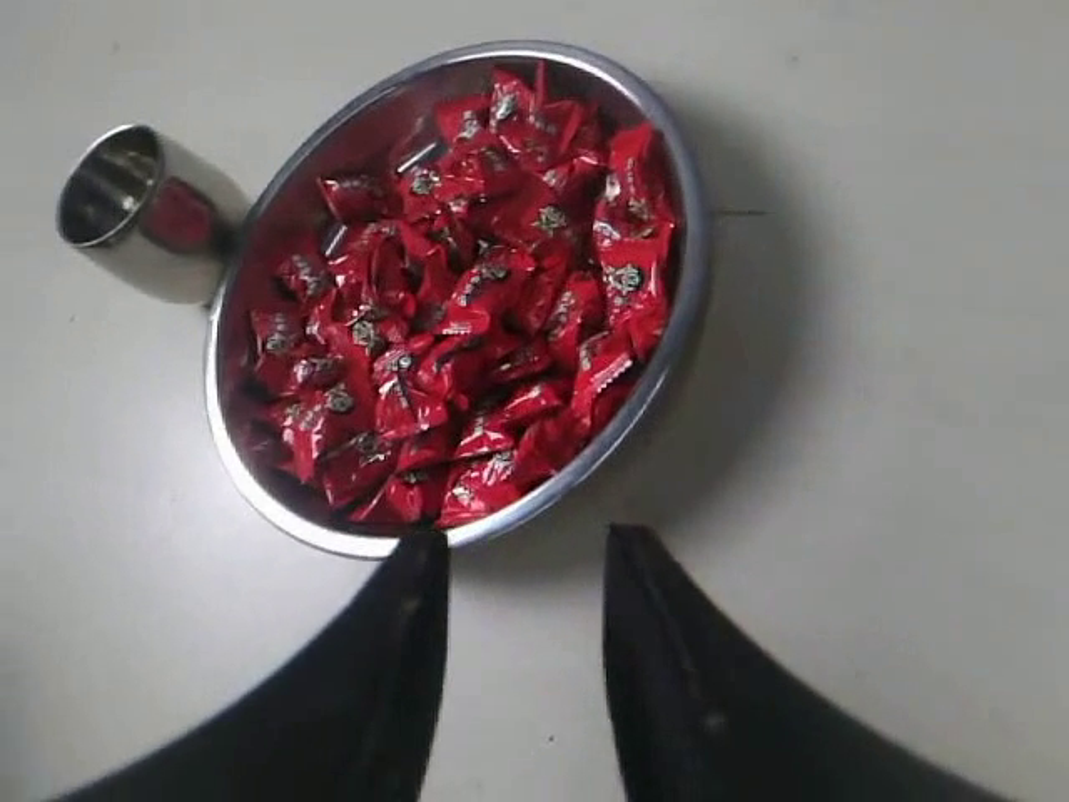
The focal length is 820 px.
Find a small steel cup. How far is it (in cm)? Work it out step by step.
Position in the image: (146, 208)
Edges: (117, 274), (191, 153)
Span in the image = √((191 - 117)² + (274 - 153)²) = 142 px
Real span ≈ 6.9 cm
Distance = focal length · real span / span in the image = 820 · 6.9 / 142 = 39.8 cm
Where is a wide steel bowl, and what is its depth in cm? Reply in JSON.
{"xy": [388, 116], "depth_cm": 39.9}
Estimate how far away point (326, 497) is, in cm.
33.7
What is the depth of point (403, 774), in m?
0.084
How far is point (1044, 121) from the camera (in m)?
0.294
